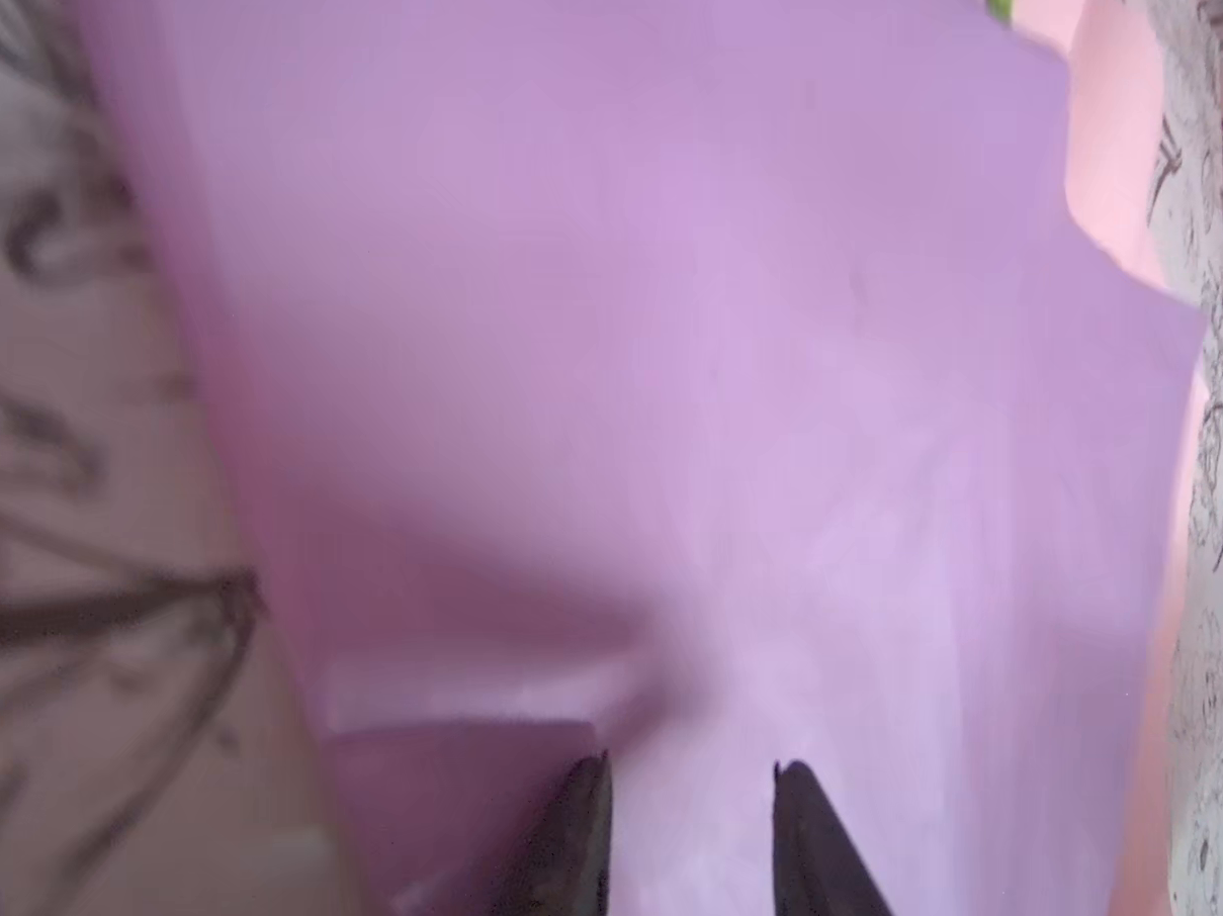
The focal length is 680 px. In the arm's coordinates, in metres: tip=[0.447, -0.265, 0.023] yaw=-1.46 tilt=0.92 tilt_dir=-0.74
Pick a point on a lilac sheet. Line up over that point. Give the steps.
Lilac sheet: at (478, 66)
Where the gripper would land: (635, 784)
Error right in the picture ≈ -0.034 m
Error up in the picture ≈ 0.084 m
Picture right, in the arm's axes = (cos(yaw), sin(yaw)) = (cos(-1.46), sin(-1.46)) = (0.111, -0.994)
Picture up, in the arm's axes = (-sin(yaw), cos(yaw)) = (0.994, 0.111)
Move = error right × picture right + error up × picture up = -0.034 × (0.111, -0.994) + 0.084 × (0.994, 0.111) = (0.080, 0.043) m
Goal = tip + move = (0.447, -0.265) + (0.080, 0.043) = (0.527, -0.222) m
Length of the move = √(0.080² + 0.043²) = 0.091 m
Lined up before the move (within 0.02 m)? 0.091 ≥ 0.02, so no
